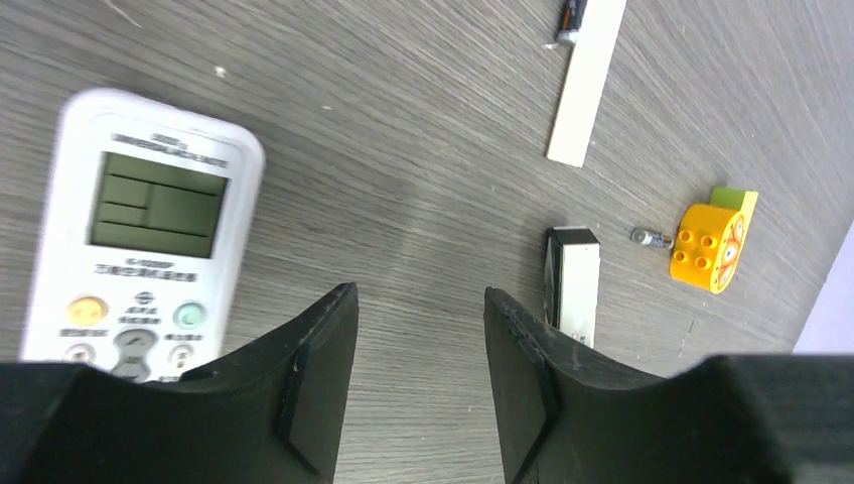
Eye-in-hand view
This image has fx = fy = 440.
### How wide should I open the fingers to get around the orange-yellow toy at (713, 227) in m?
about 0.049 metres

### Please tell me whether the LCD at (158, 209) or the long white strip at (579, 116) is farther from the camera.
the long white strip

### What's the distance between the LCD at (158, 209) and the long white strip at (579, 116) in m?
about 0.203 metres

